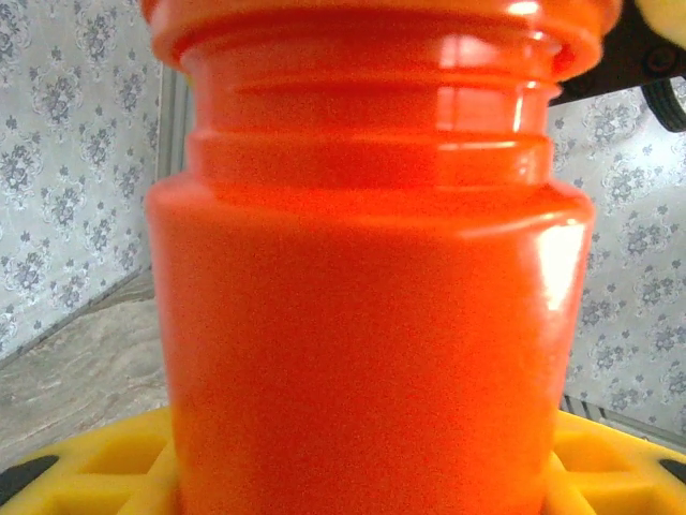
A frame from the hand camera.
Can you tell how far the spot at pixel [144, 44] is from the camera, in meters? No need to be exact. about 0.56 m
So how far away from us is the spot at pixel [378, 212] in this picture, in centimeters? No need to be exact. about 4 cm
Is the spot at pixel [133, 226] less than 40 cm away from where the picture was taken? no
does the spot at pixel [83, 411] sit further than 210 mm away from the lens yes
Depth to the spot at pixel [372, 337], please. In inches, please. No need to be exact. about 2 in
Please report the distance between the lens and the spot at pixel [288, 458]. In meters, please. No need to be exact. about 0.05 m
